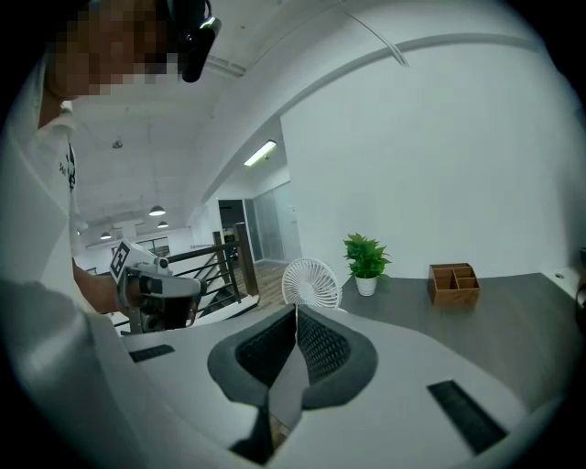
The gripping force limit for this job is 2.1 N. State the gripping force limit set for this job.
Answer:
The gripping force limit is 2.1 N.
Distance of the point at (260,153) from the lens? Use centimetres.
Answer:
292 centimeters
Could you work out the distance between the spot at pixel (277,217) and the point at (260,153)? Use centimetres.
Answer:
185 centimeters
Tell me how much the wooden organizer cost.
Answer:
I can't tell what the wooden organizer cost from a photo.
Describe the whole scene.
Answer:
A dark grey desk stands against a plain white wall, with a potted green plant, a brown compartmented box and a white round fan nearby. A pair of dark, textured gripper jaws is in the foreground. On the left is a person in a light top with a blurred face, and behind them are a railing and a bright room with ceiling lights.
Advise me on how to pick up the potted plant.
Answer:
Grip the white pot gently around its sides and keep it upright, avoiding the leaves.
